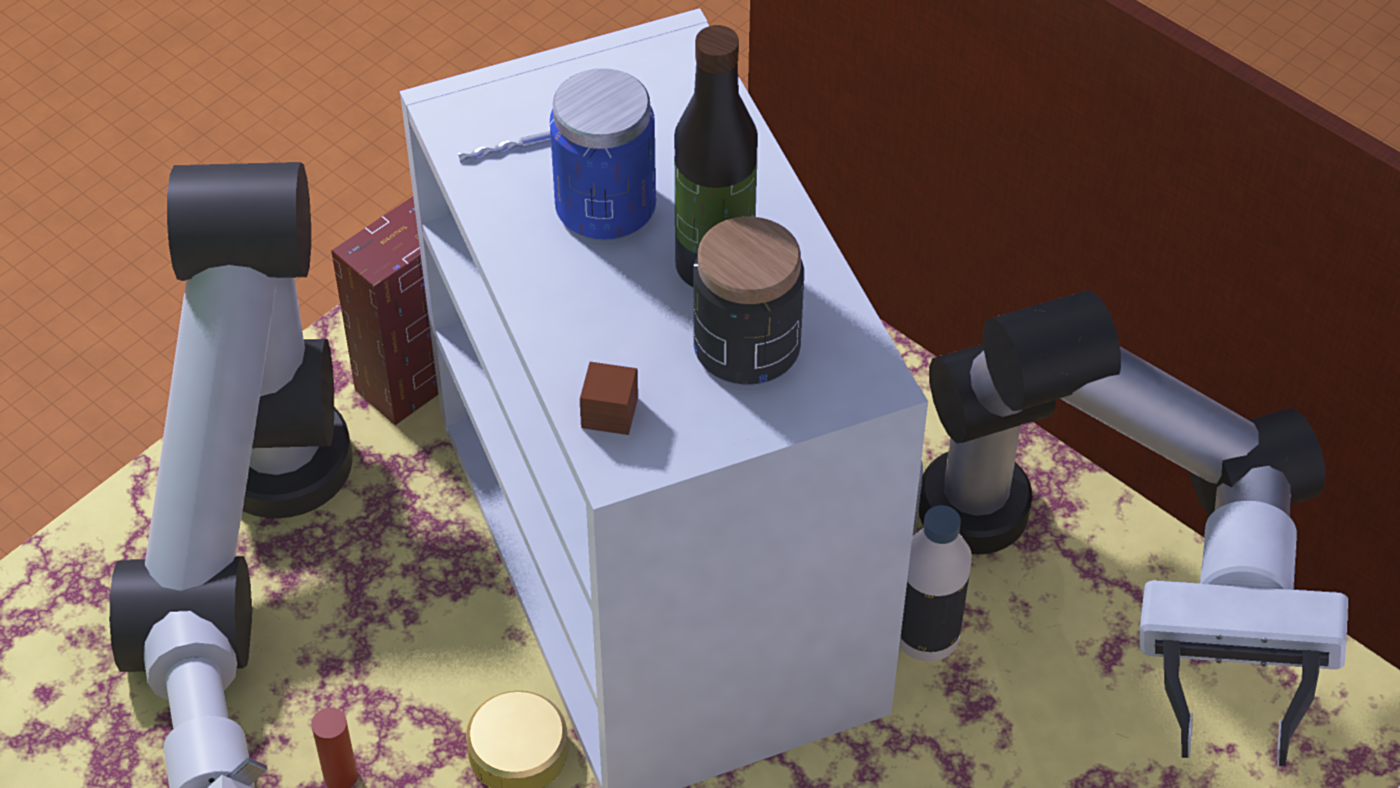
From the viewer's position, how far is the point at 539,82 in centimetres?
203.2

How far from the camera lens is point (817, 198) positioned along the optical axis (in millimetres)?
2909

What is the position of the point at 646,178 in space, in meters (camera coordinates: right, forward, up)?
(-0.040, 1.892, 0.161)

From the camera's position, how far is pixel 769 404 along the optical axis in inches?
72.00

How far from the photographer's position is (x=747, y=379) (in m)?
1.83

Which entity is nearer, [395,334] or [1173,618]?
[1173,618]

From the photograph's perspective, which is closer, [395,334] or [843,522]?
[843,522]

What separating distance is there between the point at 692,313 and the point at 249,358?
442 millimetres

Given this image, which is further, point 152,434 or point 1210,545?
point 152,434

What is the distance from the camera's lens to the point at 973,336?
285.5 cm

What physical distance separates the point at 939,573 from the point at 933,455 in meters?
0.26

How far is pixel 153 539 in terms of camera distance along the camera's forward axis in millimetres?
2150

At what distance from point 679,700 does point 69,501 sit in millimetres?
1400

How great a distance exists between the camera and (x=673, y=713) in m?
2.03

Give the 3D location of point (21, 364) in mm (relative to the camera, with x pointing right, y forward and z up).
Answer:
(-890, 3313, 39)

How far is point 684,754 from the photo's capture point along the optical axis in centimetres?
208.6

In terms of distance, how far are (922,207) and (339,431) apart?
0.77 meters
